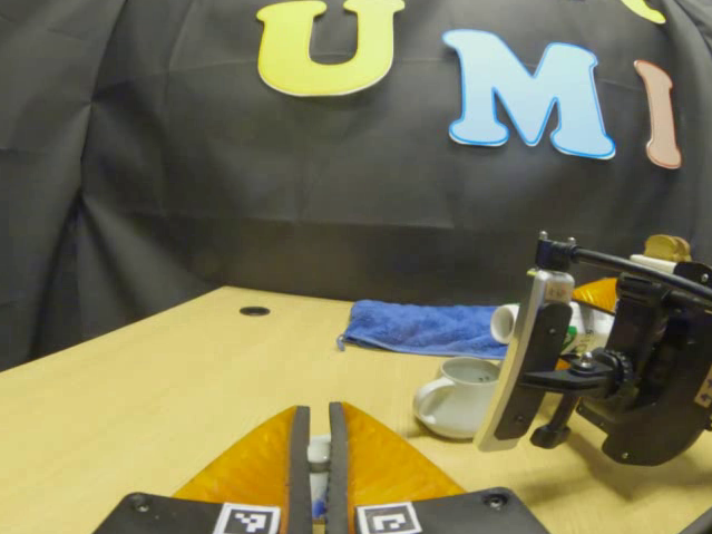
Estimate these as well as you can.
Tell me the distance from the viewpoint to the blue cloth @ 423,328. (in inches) about 22.7 inches
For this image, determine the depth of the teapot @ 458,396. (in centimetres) about 30.8 centimetres
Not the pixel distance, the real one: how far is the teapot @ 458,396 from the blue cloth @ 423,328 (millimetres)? about 269 millimetres
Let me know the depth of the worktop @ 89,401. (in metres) about 0.289 metres
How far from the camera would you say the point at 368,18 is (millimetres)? about 662 millimetres
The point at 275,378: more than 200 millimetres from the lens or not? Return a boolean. true
